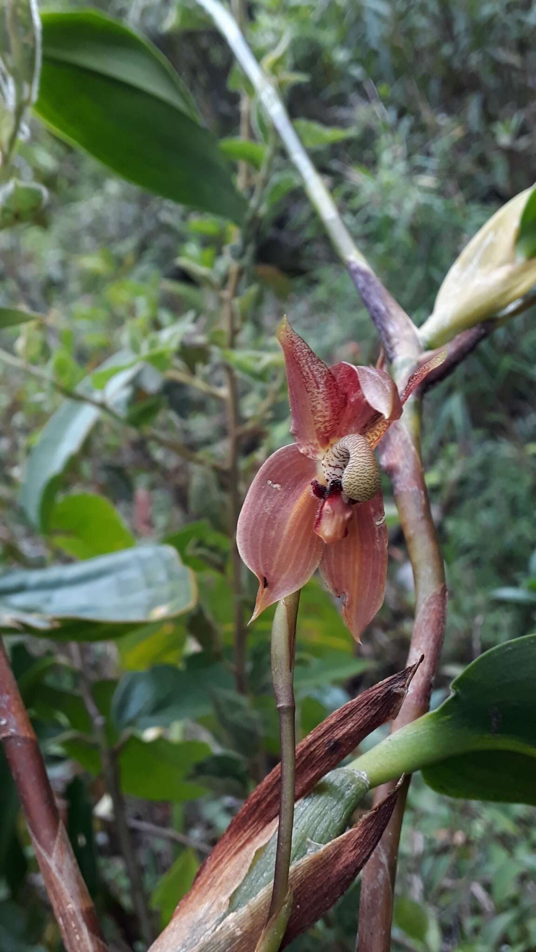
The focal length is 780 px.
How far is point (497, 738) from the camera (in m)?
0.136
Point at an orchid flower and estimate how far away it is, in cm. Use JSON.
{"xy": [325, 486], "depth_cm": 12.2}
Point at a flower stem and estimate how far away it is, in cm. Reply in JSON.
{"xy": [285, 739], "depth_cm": 11.3}
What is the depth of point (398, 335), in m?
0.175
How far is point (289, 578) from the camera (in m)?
0.121
